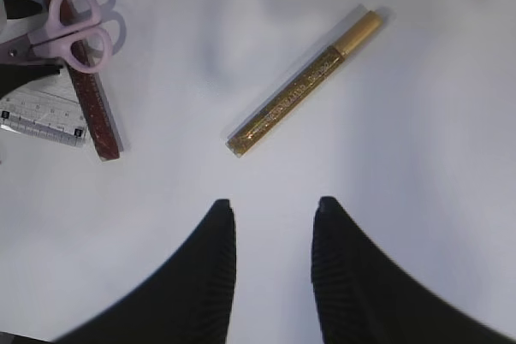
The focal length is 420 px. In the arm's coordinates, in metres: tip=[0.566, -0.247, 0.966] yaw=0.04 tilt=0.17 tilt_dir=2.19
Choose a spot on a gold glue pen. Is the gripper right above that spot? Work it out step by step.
Gold glue pen: pixel (304, 87)
Going straight down, the gripper lands at: (289, 91)
Gap right in the picture ~ 0.009 m
Gap up in the picture ~ 0.003 m
Picture right, in the arm's axes = (cos(yaw), sin(yaw)) = (cos(0.04), sin(0.04)) = (0.999, 0.040)
Picture up, in the arm's axes = (-sin(yaw), cos(yaw)) = (-0.040, 0.999)
Move = gap right * picture right + gap up * picture up = 0.009 * (0.999, 0.040) + 0.003 * (-0.040, 0.999) = (0.009, 0.003) m
Target = tip + move = (0.566, -0.247) + (0.009, 0.003) = (0.575, -0.244) m
Length of the move = sqrt(0.009**2 + 0.003**2) = 0.009 m
Lined up (within 0.02 m)? 0.009 < 0.02, so yes
